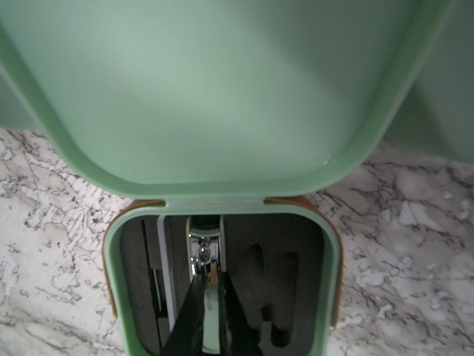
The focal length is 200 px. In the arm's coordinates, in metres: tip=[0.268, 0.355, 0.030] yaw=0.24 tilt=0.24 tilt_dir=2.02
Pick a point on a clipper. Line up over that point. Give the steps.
Clipper: pixel (204, 253)
Where the gripper would land: (213, 285)
Offset right in the image ≈ -0.004 m
Offset up in the image ≈ 0.016 m
Image right, in the arm's axes = (cos(yaw), sin(yaw)) = (cos(0.24), sin(0.24)) = (0.971, 0.238)
Image up, in the arm's axes = (-sin(yaw), cos(yaw)) = (-0.238, 0.971)
Move = offset right × image right + offset up × image up = -0.004 × (0.971, 0.238) + 0.016 × (-0.238, 0.971) = (-0.008, 0.015) m
Goal = tip + move = (0.268, 0.355) + (-0.008, 0.015) = (0.260, 0.370) m
Distance to move = √((-0.008)² + 0.015²) = 0.017 m
Lined up to begin with (within 0.02 m)? 0.017 < 0.02, so yes
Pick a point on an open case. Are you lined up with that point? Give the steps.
Open case: pixel (116, 262)
Where the gripper would land: (213, 285)
Offset right in the image ≈ -0.047 m
Offset up in the image ≈ 0.010 m
Image right, in the arm's axes = (cos(yaw), sin(yaw)) = (cos(0.24), sin(0.24)) = (0.971, 0.238)
Image up, in the arm's axes = (-sin(yaw), cos(yaw)) = (-0.238, 0.971)
Move = offset right × image right + offset up × image up = -0.047 × (0.971, 0.238) + 0.010 × (-0.238, 0.971) = (-0.048, -0.001) m
Goal = tip + move = (0.268, 0.355) + (-0.048, -0.001) = (0.220, 0.354) m
Distance to move = √((-0.048)² + (-0.001)²) = 0.048 m
Lined up (within 0.02 m)? 0.048 ≥ 0.02, so no
